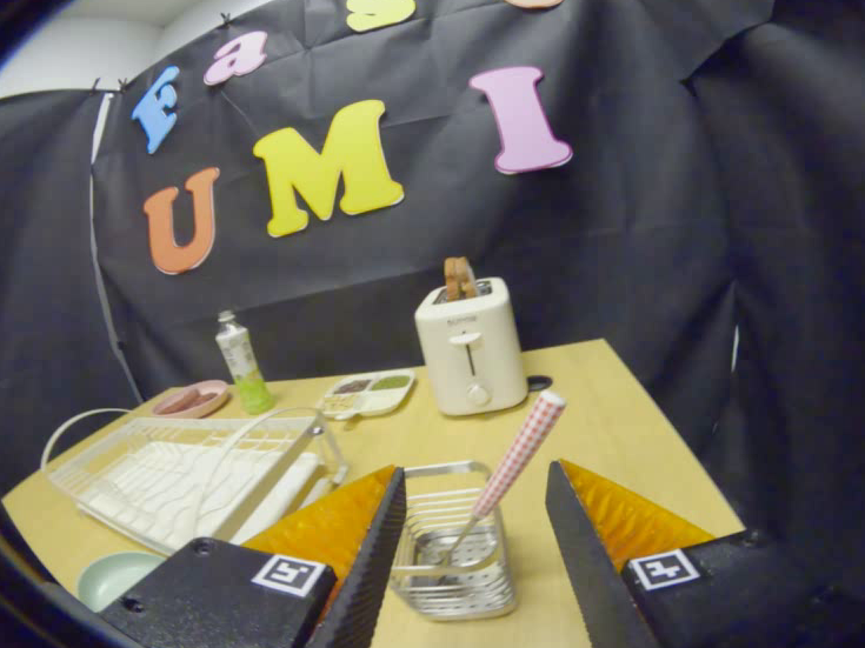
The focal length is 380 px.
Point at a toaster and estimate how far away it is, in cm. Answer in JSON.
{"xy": [468, 332], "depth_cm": 44.4}
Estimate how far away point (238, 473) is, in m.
0.36
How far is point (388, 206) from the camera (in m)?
0.69
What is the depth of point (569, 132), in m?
0.62
